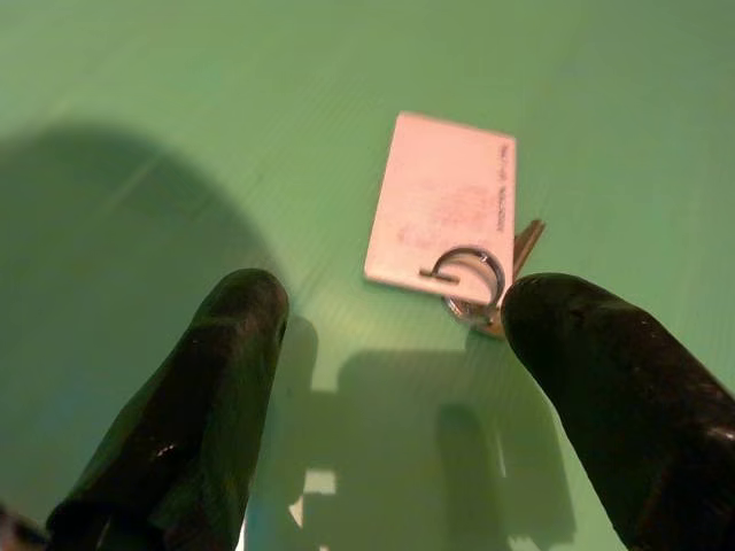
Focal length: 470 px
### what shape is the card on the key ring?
it's a flat rectangle.

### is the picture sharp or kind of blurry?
kind of blurry

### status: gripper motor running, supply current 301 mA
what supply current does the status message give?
the supply current is 301 mA.

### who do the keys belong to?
can't tell from the photo

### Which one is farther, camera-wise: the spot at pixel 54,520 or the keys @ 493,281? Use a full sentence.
Depth comparison of the spot at pixel 54,520 and the keys @ 493,281: the farther is the keys @ 493,281.

